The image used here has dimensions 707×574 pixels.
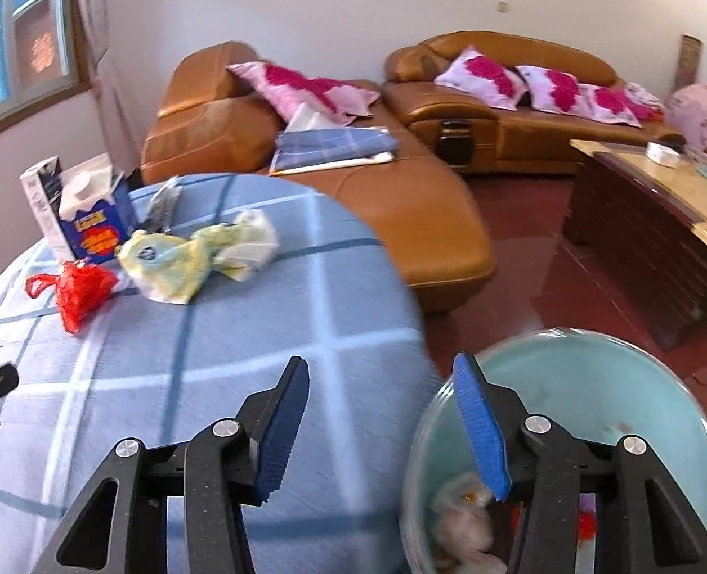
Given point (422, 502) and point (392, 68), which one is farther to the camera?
point (392, 68)

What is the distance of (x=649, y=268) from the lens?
86.0cm

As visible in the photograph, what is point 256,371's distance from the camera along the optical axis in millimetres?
202

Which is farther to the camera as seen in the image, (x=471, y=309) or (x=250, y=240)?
(x=471, y=309)

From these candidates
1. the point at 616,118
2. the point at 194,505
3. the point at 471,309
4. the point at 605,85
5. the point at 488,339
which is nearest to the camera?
the point at 194,505

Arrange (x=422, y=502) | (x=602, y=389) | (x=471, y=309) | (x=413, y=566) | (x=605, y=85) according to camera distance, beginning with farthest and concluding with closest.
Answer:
(x=605, y=85) > (x=471, y=309) > (x=602, y=389) > (x=422, y=502) > (x=413, y=566)

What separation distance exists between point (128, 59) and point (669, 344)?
3.403 metres

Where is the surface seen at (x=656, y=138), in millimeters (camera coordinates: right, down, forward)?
(2111, -1037, 1572)

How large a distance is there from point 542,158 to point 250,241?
1.935m

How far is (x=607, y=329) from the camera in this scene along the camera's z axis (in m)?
0.940

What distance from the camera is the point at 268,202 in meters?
0.364

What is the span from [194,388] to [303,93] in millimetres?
1324

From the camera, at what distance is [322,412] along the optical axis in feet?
0.576

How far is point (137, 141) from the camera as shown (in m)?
2.039

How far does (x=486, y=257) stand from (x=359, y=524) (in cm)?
71.7

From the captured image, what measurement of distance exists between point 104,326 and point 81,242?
13.4 centimetres

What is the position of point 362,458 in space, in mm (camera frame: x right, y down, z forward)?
(3, 83, 154)

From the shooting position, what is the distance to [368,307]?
0.232 m

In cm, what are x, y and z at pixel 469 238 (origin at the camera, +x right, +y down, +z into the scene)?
(26.9, -11.3, 77.1)

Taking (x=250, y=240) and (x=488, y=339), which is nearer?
(x=250, y=240)

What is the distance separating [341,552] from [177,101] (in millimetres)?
1422

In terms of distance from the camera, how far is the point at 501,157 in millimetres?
1663

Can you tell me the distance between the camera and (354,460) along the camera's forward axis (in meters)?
0.154
